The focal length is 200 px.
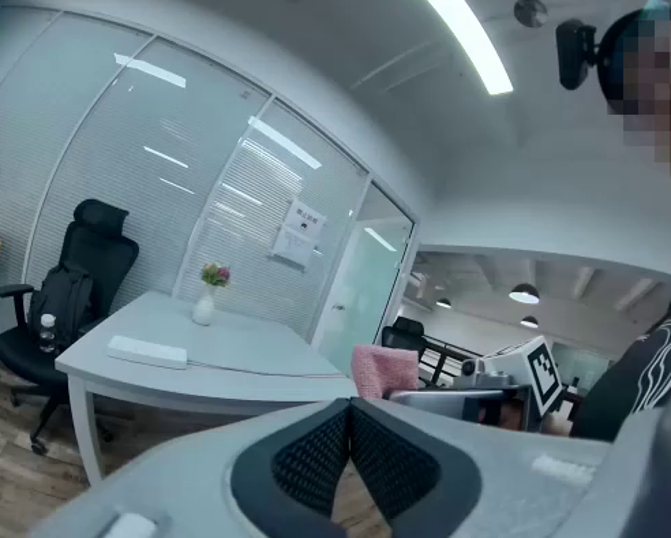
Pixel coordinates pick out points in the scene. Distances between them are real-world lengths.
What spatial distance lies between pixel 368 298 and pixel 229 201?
1.595 meters

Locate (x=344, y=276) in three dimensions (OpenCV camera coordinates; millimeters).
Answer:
(84, 71, 1990)

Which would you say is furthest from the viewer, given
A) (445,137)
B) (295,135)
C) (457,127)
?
(445,137)

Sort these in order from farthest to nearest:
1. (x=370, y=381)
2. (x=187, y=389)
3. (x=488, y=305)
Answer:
1. (x=488, y=305)
2. (x=187, y=389)
3. (x=370, y=381)

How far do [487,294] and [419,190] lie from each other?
3726 millimetres

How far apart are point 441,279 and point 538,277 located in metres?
2.393

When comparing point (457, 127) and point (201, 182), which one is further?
point (457, 127)

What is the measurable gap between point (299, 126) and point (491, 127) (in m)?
2.373

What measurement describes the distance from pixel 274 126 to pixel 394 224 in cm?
165.0

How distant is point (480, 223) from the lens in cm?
216.0

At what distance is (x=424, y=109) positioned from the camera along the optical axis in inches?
88.01

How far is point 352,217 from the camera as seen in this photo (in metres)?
1.968

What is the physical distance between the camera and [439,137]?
8.621ft

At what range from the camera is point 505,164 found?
218.4cm

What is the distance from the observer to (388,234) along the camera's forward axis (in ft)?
7.775

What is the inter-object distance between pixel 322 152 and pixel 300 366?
5.698ft

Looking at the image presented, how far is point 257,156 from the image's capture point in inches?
56.43

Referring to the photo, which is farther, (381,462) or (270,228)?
(270,228)

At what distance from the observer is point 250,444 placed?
0.053 meters

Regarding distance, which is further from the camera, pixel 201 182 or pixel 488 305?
pixel 488 305

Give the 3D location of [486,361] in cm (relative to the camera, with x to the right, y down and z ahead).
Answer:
(16.4, 9.8, 17.6)

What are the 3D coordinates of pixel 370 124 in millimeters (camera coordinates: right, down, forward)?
(355, -1608, 2062)

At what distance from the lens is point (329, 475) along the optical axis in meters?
0.068
